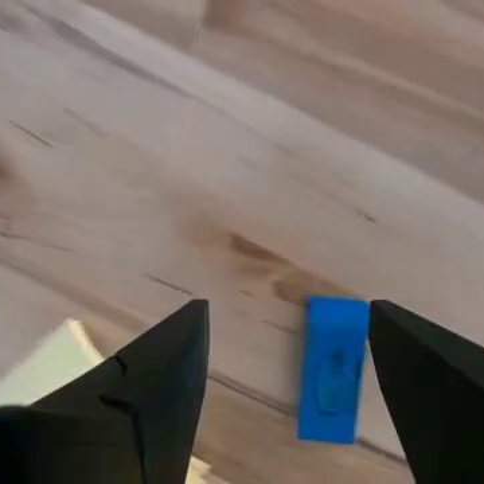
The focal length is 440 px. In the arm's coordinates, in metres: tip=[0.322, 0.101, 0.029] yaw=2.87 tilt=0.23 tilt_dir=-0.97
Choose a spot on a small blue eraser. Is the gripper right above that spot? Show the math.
Small blue eraser: at (336, 317)
Where the gripper would land: (307, 277)
Offset right in the picture ~ 0.010 m
Offset up in the picture ~ -0.013 m
Picture right, in the arm's axes = (cos(yaw), sin(yaw)) = (cos(2.87), sin(2.87)) = (-0.963, 0.268)
Picture up, in the arm's axes = (-sin(yaw), cos(yaw)) = (-0.268, -0.963)
Move = offset right * picture right + offset up * picture up = 0.010 * (-0.963, 0.268) + (-0.013) * (-0.268, -0.963) = (-0.006, 0.015) m
New position = tip + move = (0.322, 0.101) + (-0.006, 0.015) = (0.316, 0.116) m
Distance to move = sqrt((-0.006)**2 + 0.015**2) = 0.016 m
Lined up (within 0.02 m)? 0.016 < 0.02, so yes
